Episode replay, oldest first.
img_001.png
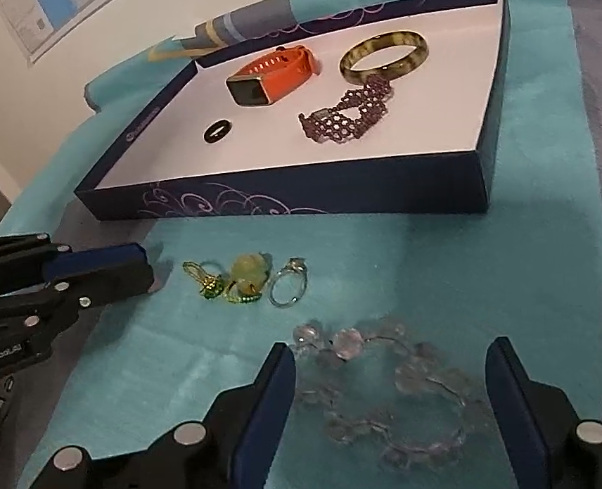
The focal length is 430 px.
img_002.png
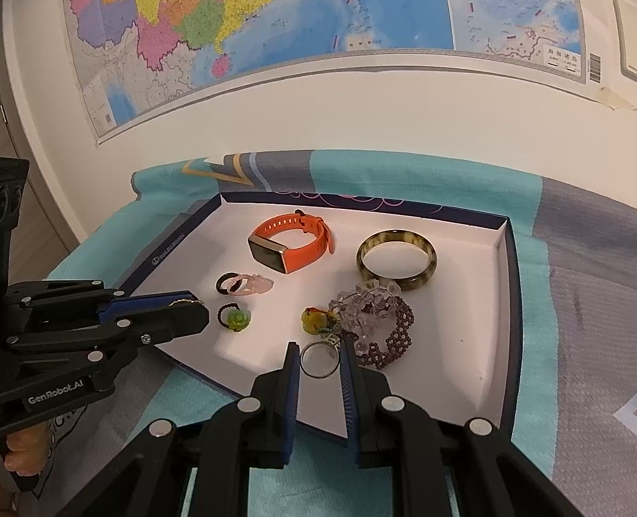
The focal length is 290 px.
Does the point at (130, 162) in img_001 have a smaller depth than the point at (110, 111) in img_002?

Yes

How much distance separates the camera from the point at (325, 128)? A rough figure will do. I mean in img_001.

24cm

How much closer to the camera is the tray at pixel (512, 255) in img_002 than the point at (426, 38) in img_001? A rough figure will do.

10cm

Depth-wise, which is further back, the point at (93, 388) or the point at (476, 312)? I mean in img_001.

The point at (93, 388)

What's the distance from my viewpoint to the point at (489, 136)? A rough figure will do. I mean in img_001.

16cm

